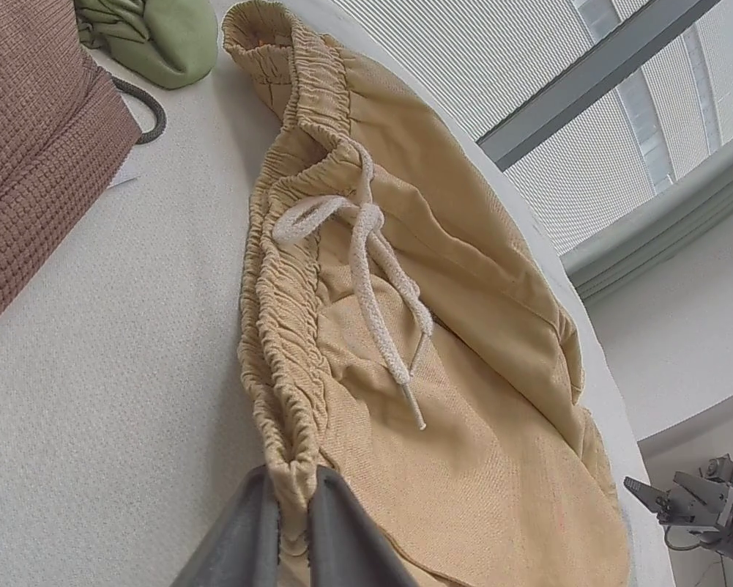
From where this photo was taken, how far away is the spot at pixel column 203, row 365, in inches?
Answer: I'd say 4.3 in.
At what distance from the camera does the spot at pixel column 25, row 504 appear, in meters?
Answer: It's roughly 0.053 m from the lens.
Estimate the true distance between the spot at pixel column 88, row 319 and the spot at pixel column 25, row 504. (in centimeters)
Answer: Close to 5.1 cm.
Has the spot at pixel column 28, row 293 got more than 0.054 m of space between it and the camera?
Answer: Yes.
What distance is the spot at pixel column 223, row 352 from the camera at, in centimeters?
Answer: Its depth is about 11.8 cm.
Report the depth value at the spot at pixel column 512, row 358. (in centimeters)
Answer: Approximately 22.2 cm.
